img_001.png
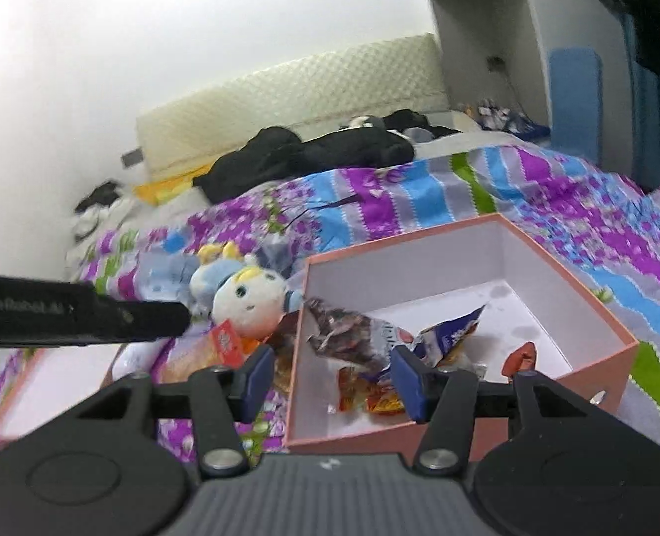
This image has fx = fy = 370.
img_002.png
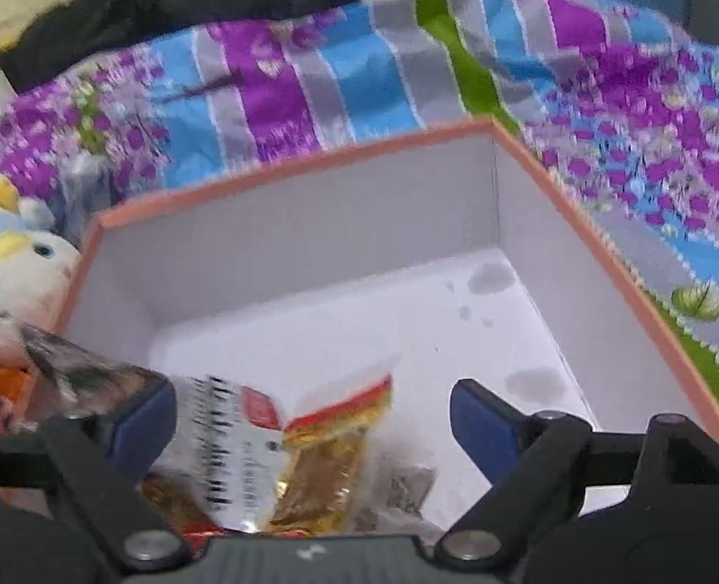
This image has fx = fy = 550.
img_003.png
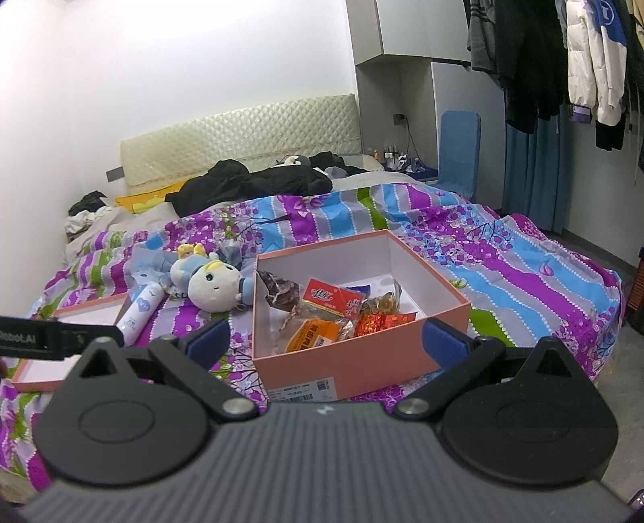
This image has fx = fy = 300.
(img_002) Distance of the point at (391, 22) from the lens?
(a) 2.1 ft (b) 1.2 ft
(a) 2.1 ft
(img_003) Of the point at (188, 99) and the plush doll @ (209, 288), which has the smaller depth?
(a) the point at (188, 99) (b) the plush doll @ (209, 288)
(b) the plush doll @ (209, 288)
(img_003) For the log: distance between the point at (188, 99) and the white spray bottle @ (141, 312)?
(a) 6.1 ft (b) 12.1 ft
(a) 6.1 ft
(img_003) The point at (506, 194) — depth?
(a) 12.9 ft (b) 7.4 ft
(b) 7.4 ft
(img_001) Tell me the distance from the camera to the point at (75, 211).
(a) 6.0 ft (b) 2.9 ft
(a) 6.0 ft
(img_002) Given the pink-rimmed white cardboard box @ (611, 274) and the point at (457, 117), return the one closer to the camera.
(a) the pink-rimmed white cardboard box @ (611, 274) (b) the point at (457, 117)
(a) the pink-rimmed white cardboard box @ (611, 274)
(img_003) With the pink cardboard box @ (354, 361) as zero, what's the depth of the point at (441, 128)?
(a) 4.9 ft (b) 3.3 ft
(a) 4.9 ft
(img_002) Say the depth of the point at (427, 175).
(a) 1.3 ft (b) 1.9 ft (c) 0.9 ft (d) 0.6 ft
(a) 1.3 ft
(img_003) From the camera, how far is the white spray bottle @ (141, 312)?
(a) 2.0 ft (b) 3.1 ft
(a) 2.0 ft
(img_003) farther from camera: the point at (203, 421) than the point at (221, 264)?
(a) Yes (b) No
(b) No
